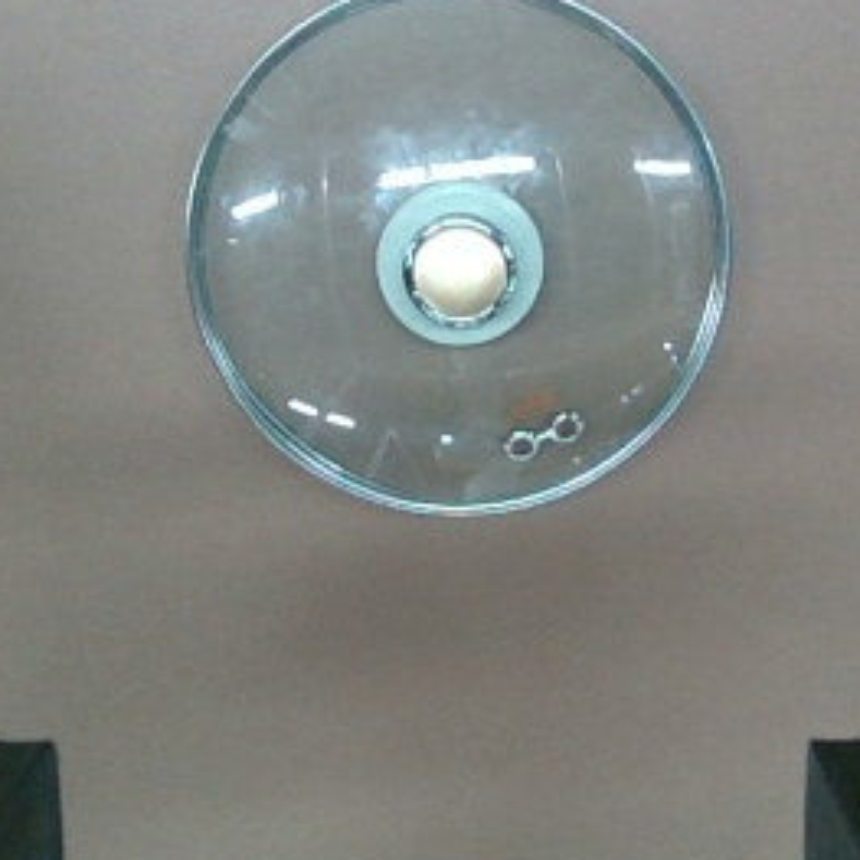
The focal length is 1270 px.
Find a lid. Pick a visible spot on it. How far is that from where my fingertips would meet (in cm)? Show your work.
Where the fingertips would meet: at (437, 771), depth ≈ 16.4 cm
Lid: at (459, 243), depth ≈ 50.2 cm
Forward = object depth − fingertip depth = 50.2 − 16.4 = 33.8 cm
Right of the fingertips ≈ -1.2 cm
Down from the fingertips ≈ -8.1 cm
Total distance = √(forward² + right² + down²) = √(33.8² + (-1.2)² + (-8.1)²) = 34.8 cm
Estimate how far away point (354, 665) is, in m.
0.589
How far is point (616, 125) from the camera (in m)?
0.554
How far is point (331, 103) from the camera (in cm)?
54.9
